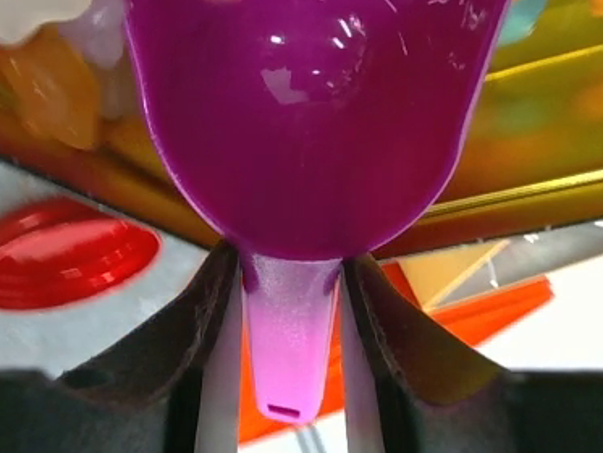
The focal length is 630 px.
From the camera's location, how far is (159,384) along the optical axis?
73 millimetres

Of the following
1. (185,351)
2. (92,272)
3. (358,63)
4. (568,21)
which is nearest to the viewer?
(185,351)

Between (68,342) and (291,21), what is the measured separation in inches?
10.04

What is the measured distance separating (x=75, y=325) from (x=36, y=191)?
127 mm

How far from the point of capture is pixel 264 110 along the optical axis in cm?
11.8

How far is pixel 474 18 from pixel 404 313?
50mm

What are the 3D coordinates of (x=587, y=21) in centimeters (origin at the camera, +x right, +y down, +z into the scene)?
(7.5, -5.3, 16.1)

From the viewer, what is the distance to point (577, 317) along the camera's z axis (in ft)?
2.101

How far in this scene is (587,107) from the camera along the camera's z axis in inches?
6.51

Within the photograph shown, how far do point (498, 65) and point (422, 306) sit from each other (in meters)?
0.174

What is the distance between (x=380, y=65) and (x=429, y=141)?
17 mm

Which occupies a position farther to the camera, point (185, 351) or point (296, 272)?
point (296, 272)

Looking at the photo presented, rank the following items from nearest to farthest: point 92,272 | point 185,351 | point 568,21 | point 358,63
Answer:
point 185,351 < point 358,63 < point 568,21 < point 92,272

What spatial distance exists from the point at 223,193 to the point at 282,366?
0.143 feet

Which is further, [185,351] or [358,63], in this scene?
[358,63]

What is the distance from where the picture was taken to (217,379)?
0.090 m

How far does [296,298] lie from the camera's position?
0.132 meters

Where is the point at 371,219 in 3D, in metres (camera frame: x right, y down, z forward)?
(0.013, -0.002, 0.121)

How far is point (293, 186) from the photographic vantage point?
0.122 m

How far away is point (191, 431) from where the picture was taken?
7.0 centimetres

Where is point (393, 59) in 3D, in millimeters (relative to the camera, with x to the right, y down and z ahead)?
(17, -31, 114)

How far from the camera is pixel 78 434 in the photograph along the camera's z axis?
44 millimetres

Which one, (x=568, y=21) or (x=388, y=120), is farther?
(x=568, y=21)
